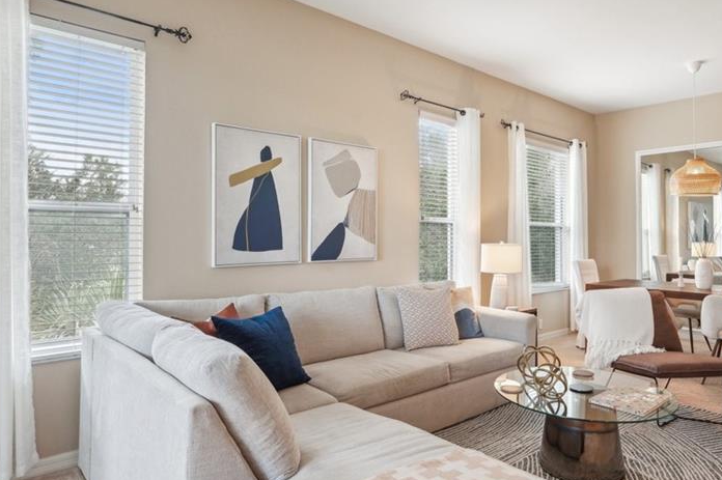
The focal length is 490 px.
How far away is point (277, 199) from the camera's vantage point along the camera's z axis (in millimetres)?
3492

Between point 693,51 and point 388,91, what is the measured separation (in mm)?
2852

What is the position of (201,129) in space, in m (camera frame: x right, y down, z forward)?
(-0.98, -0.70, 3.22)

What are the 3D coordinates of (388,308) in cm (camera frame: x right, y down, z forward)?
(22, 50, 355)

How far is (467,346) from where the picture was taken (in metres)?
3.38

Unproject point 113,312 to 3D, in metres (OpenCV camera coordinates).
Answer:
(-1.16, 0.35, 2.46)

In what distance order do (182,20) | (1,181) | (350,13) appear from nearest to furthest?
(1,181) < (182,20) < (350,13)

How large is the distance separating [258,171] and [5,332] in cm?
161

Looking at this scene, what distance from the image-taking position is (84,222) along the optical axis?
2893 millimetres

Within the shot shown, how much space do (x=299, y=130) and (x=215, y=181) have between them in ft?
2.49

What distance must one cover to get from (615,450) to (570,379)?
1.44 feet

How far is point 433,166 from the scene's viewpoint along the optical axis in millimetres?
4577

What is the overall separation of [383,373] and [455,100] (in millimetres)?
2982

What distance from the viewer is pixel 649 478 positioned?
228cm

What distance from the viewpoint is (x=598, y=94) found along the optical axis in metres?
5.61

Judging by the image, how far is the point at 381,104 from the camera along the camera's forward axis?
13.6 ft

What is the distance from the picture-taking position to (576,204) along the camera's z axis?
591 cm

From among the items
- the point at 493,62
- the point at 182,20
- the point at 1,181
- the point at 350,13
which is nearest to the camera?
the point at 1,181

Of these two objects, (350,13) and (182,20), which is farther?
(350,13)

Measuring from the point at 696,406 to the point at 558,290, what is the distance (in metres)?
2.53

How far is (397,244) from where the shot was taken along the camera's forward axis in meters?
4.21

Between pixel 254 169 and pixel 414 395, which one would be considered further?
pixel 254 169

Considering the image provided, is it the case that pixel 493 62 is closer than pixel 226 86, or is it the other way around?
pixel 226 86
